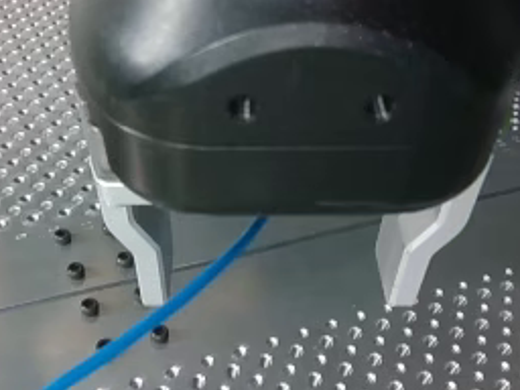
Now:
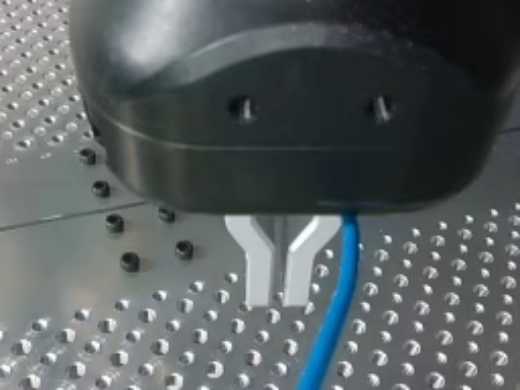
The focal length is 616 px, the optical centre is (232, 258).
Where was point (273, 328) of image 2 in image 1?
out of view
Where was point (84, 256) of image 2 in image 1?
[59, 344]
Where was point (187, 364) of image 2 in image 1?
out of view
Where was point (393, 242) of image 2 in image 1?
[366, 319]
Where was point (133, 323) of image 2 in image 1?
out of view
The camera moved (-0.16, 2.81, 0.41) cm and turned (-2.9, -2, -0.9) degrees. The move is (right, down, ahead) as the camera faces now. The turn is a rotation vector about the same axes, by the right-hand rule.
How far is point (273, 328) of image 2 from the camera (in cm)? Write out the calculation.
Match in image 1: out of view, so can't triangulate
Depth by eye ≈ 30.9 cm
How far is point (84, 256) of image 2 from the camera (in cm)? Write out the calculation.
Match in image 1: (59, 344)
Lens distortion: small
Without the rotation = (59, 344) rotated by (2.9, 2, 0.9) degrees = (82, 309)
Disparity in y = 309 − 256 = 53 px
Pixels from centre = 309 − 258 = 51 px
Depth = (focal length × move down − pixels from centre × move ahead) / disparity = (616 × 2.81 − 51 × 0.41) / 53 = (1730.96 − 20.91) / 53 = 1710.05 / 53 = 32.3 cm
